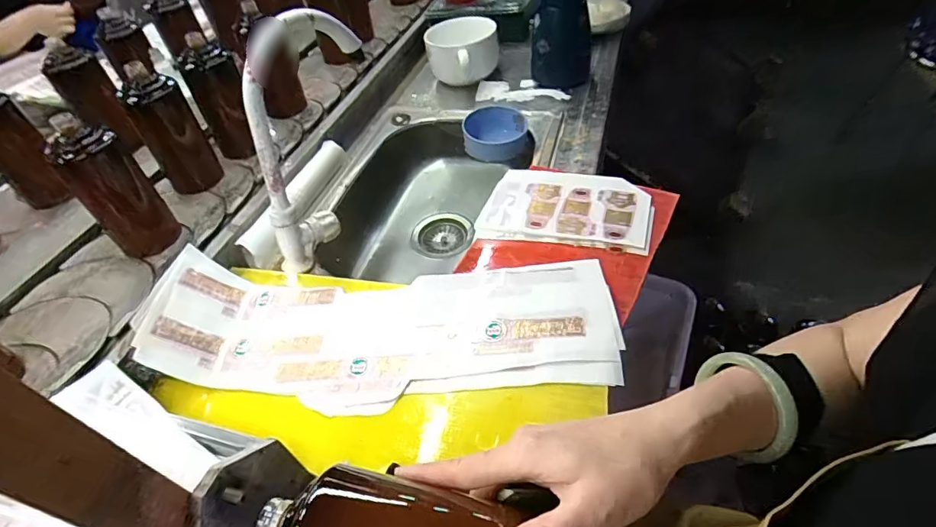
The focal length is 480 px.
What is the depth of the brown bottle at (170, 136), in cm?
71.9
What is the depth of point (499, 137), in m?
0.812
